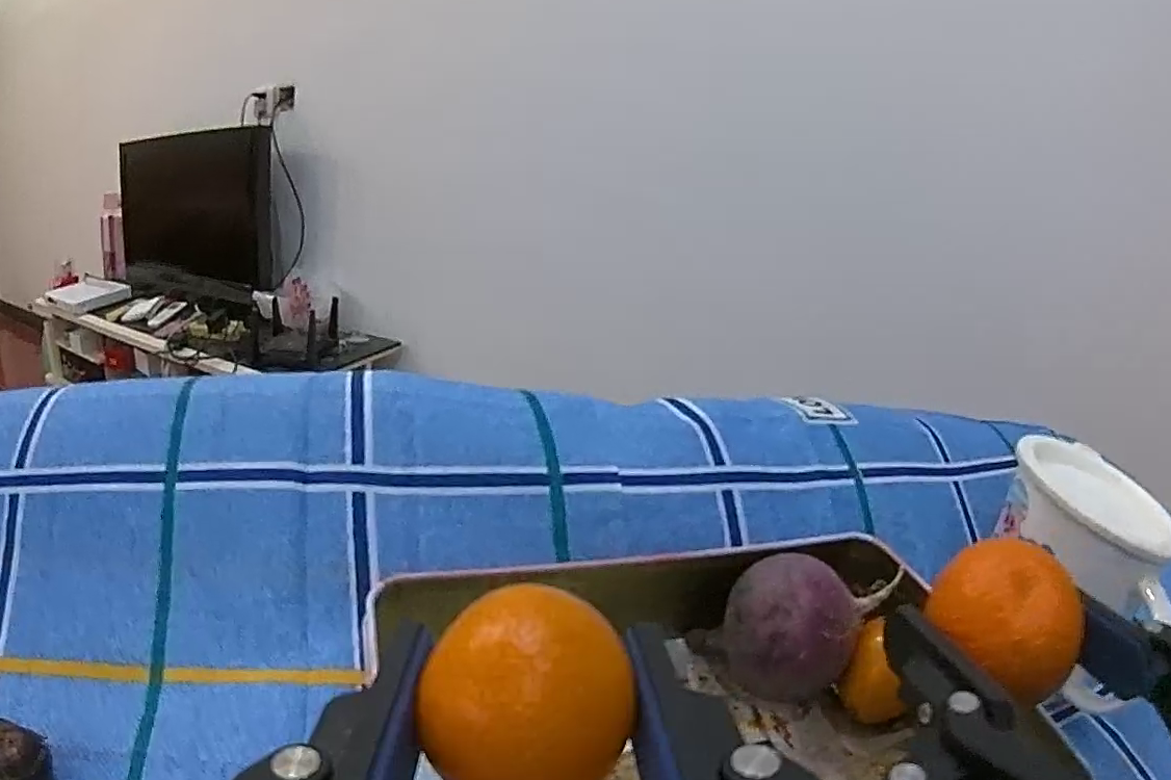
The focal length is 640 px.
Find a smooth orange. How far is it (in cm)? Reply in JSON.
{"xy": [528, 683], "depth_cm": 9.1}
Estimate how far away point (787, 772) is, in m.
0.07
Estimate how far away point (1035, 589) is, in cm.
11.7
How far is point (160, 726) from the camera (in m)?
0.17
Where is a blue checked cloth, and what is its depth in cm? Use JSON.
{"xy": [77, 562], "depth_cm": 20.2}
